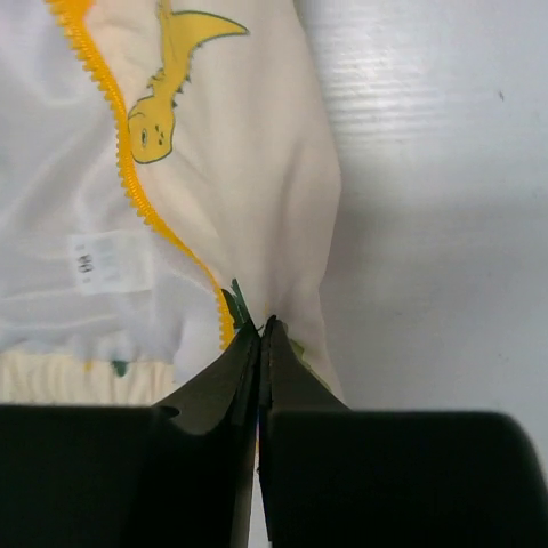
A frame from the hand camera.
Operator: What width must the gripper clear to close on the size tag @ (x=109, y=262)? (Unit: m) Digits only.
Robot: 0.028
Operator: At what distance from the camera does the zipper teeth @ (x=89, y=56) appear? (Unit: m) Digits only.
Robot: 0.185
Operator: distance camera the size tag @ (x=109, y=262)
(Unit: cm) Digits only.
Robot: 20.4
